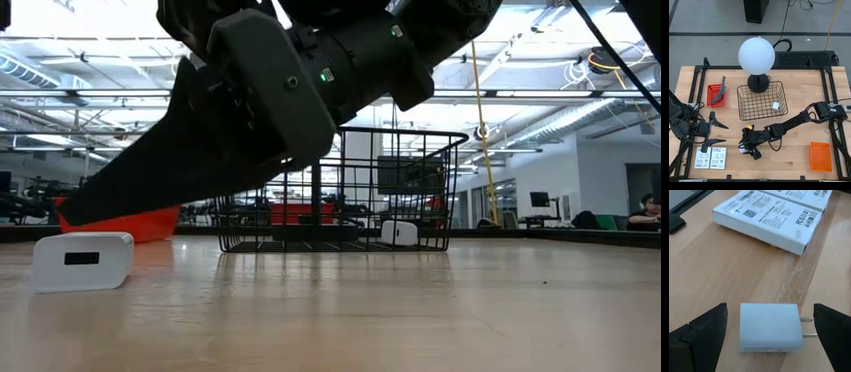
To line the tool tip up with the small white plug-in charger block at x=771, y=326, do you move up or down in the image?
down

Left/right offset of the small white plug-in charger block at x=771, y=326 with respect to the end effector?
0.2cm right

